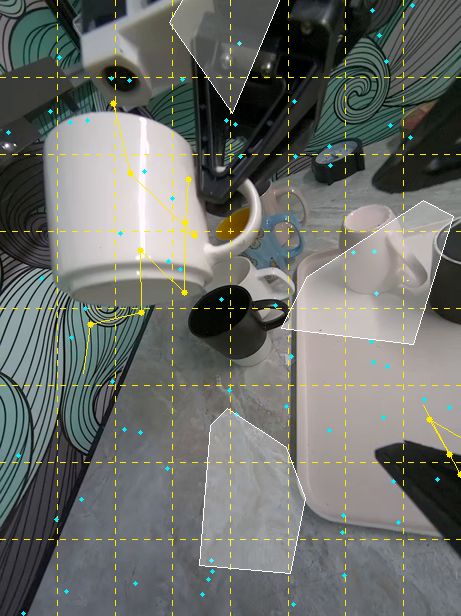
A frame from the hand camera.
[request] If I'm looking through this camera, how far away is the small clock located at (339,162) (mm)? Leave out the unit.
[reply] 574
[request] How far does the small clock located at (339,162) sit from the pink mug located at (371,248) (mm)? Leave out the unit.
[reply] 354
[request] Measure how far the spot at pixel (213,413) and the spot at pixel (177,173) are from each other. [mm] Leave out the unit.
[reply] 322
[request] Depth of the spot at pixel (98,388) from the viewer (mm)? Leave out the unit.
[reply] 502
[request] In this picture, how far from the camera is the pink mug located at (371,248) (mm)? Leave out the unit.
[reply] 322
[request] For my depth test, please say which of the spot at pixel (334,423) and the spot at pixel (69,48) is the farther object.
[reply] spot at pixel (69,48)
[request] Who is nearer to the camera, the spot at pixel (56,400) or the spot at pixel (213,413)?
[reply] spot at pixel (213,413)
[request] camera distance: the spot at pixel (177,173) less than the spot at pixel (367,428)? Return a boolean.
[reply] true
